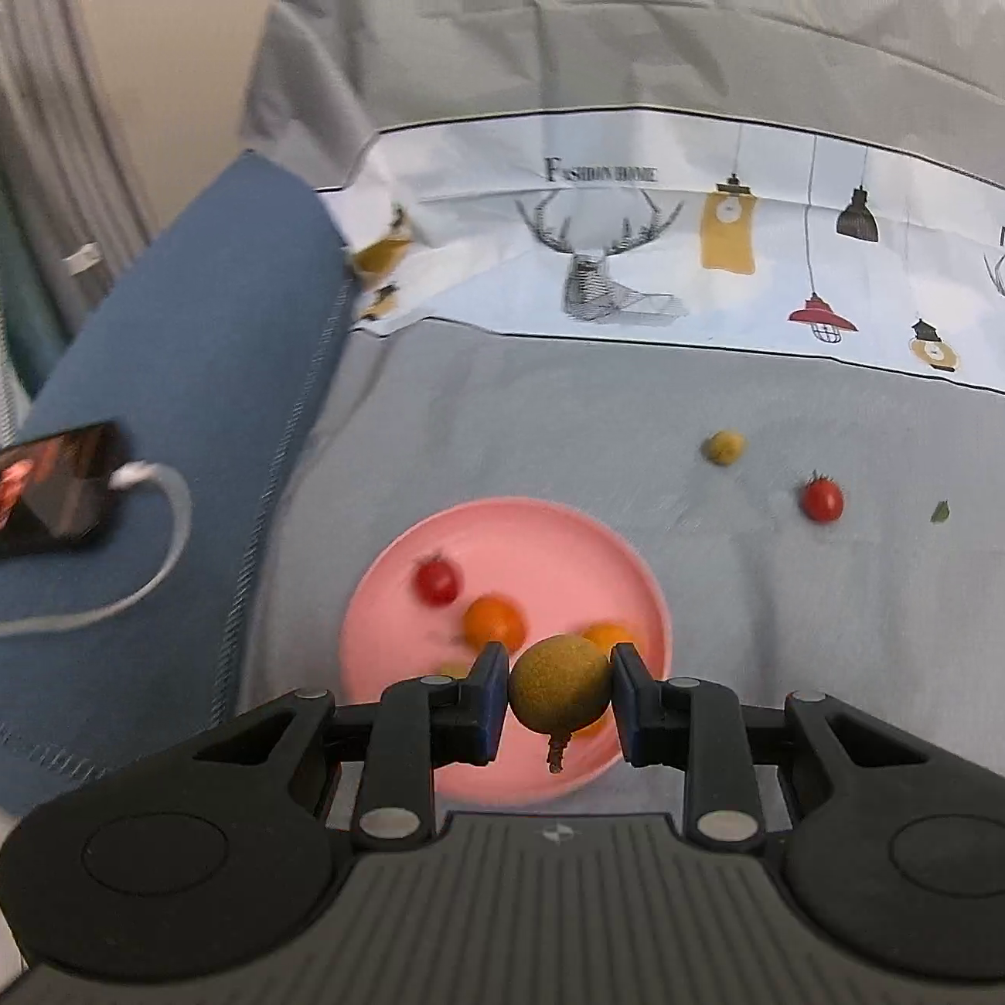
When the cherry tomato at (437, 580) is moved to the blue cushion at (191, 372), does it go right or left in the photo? left
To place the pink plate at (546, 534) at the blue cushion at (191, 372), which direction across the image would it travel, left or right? left
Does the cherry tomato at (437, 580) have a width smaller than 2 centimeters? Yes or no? no
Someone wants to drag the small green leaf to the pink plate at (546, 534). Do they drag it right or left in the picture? left
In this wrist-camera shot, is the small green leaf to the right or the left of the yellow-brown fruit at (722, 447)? right
